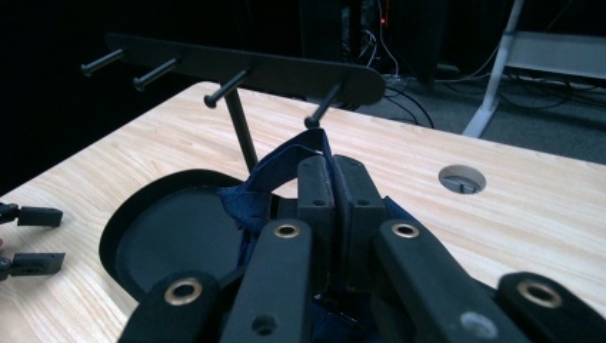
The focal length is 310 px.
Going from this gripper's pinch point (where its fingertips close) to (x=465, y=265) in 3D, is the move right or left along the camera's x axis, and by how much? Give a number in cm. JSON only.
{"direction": "right", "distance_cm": 13.6}

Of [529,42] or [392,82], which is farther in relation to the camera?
[392,82]

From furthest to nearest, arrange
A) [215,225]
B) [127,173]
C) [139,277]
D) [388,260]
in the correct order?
[127,173]
[215,225]
[139,277]
[388,260]

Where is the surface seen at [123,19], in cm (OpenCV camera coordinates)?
(-63.4, -53.9, 109.3)

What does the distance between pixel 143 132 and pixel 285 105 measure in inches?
9.83

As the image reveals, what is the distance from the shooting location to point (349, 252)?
0.081 metres

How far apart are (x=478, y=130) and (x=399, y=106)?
414mm

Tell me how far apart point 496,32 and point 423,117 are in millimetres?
555

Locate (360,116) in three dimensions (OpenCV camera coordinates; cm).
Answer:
(8.9, -8.4, 47.6)

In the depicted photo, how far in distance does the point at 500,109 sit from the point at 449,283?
1.735 meters

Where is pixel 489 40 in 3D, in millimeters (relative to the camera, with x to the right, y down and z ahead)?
(949, -662, 1563)

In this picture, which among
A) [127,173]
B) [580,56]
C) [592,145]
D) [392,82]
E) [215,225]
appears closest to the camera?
[215,225]

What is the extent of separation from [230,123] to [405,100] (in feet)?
4.443

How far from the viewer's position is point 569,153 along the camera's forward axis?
3.991 ft

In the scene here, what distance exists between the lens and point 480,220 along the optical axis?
0.306m

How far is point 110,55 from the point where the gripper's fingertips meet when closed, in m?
0.236

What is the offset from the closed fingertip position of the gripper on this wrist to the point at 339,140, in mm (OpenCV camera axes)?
(43, -49, 324)

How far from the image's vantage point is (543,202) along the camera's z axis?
313 millimetres

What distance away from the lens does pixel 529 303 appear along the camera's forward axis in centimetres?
5.2

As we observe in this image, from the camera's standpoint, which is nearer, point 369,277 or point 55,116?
point 369,277

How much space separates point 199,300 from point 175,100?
622 millimetres

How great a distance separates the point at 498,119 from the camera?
1.432 m

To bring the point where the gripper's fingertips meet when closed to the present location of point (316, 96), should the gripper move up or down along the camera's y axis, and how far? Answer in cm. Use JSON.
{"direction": "up", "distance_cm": 5.3}

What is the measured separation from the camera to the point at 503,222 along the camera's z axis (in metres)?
0.301

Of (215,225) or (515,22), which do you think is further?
(515,22)

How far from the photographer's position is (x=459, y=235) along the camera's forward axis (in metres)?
0.297

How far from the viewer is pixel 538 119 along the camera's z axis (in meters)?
1.396
